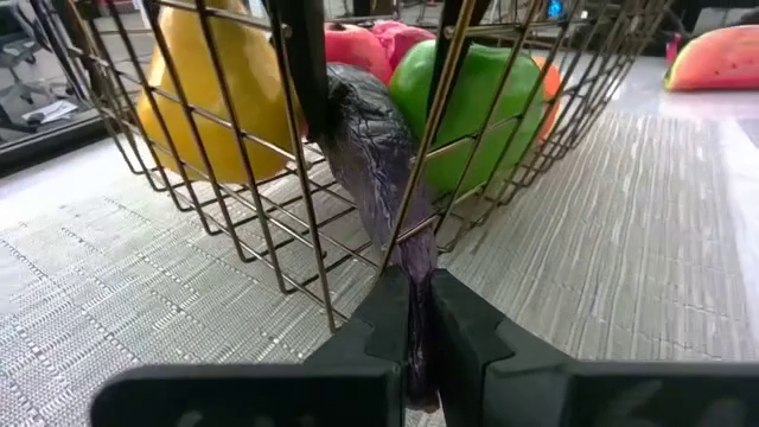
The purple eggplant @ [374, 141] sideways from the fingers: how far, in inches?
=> About 0.5 inches left, I think.
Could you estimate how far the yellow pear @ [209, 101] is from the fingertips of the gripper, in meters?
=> I estimate 0.103 meters.
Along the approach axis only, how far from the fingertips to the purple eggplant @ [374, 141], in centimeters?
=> 2.9 centimeters more.
